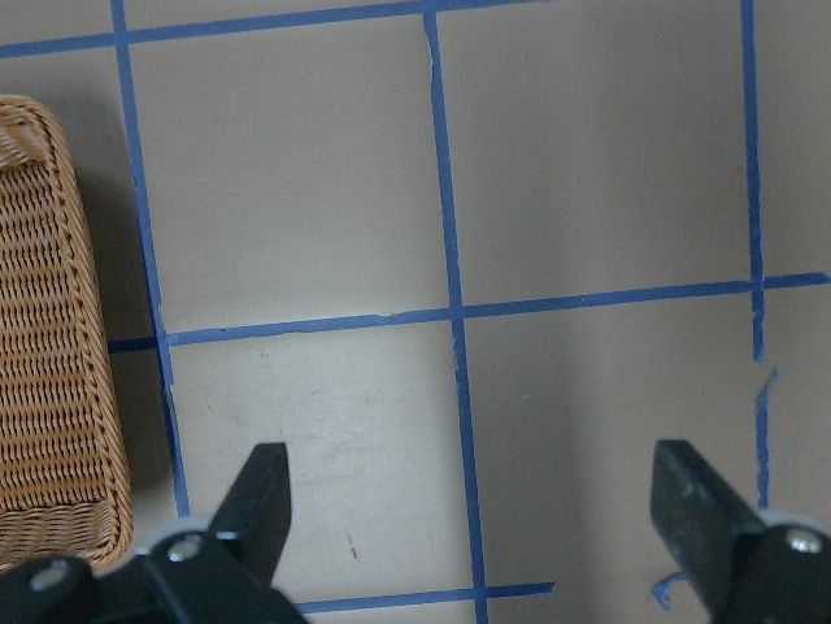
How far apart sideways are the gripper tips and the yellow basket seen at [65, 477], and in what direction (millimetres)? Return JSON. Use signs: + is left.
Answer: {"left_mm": 302}
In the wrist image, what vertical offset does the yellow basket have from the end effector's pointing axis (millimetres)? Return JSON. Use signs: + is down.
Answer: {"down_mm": 156}
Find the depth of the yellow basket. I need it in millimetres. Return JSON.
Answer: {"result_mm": 477}
